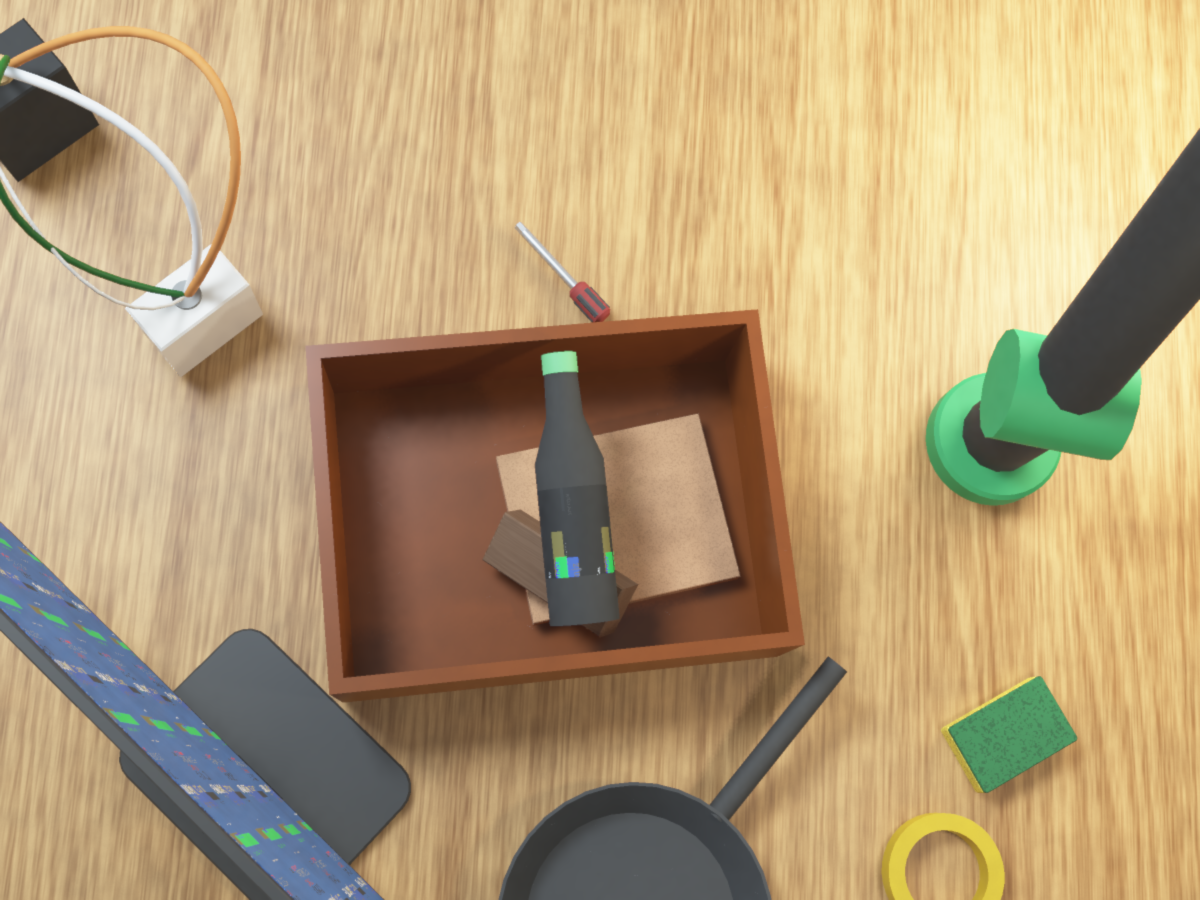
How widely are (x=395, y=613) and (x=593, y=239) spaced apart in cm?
41.2

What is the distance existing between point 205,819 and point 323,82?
0.849 meters

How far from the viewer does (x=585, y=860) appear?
1.291 metres

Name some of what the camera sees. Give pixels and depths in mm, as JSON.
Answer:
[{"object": "bottle", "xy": [573, 505], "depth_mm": 1217}, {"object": "screwdriver", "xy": [578, 290], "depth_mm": 1392}]

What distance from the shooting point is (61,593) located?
1.128 meters

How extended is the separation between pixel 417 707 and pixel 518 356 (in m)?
0.330

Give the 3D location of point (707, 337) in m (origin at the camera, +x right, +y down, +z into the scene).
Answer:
(0.098, -0.103, 1.324)

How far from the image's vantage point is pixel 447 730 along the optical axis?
51.60 inches

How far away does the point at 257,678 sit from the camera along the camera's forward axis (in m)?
1.298

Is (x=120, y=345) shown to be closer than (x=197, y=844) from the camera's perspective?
No

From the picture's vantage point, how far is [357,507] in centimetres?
134.7

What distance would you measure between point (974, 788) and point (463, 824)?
0.467m

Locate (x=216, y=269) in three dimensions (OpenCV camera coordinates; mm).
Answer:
(-343, -162, 1300)

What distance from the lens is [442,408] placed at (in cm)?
137.4

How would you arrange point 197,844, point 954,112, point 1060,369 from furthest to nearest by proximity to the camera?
point 954,112, point 197,844, point 1060,369

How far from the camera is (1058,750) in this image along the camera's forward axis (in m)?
1.322

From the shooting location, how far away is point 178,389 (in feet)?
4.467

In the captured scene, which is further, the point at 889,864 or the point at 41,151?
the point at 41,151
